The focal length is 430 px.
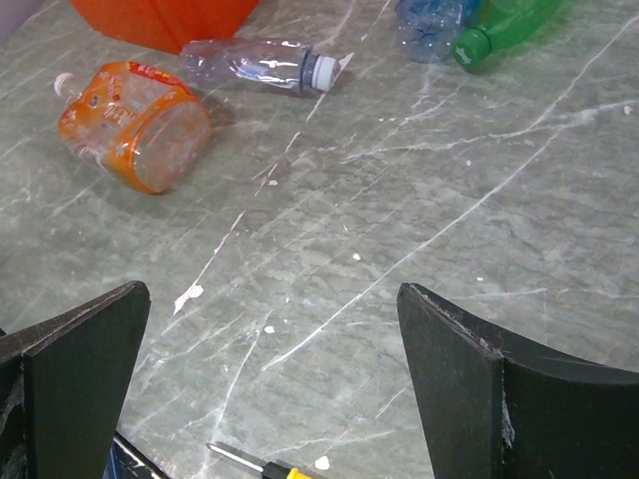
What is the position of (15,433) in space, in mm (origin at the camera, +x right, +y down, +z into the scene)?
(-57, 36, 76)

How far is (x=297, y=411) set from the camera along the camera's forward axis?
32.6 cm

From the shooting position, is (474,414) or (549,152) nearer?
(474,414)

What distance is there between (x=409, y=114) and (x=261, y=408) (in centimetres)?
29.8

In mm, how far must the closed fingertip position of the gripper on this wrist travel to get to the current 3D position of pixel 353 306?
212

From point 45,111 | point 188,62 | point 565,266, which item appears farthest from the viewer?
point 45,111

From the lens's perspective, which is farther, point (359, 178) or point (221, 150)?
point (221, 150)

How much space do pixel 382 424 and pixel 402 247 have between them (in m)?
0.139

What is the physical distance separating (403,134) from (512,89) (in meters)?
0.110

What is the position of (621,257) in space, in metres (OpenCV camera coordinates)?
(0.225, 0.014, 0.337)

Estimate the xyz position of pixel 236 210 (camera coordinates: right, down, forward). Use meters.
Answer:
(-0.080, -0.028, 0.410)

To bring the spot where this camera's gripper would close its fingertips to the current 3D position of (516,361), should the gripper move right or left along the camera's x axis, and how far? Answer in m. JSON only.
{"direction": "right", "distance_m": 0.052}

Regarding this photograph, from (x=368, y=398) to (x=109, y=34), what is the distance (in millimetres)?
554

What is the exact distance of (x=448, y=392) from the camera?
0.105 meters

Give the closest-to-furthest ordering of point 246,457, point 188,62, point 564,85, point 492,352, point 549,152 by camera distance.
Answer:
point 492,352 → point 246,457 → point 549,152 → point 564,85 → point 188,62

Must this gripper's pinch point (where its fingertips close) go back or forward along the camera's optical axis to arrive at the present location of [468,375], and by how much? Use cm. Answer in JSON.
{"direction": "back", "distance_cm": 5.5}

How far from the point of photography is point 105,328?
11.4 centimetres

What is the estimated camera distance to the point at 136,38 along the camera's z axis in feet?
1.727

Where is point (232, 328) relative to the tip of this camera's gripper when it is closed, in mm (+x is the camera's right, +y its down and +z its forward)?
(-58, 57, 213)

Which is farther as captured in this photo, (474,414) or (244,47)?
(244,47)

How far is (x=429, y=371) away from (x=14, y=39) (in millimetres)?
750

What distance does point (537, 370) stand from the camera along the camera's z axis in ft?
0.241

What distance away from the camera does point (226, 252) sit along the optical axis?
0.393 meters

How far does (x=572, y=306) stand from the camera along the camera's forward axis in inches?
12.92

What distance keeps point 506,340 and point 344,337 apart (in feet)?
0.842

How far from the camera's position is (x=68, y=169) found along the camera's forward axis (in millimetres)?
471

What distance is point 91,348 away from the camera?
0.105m
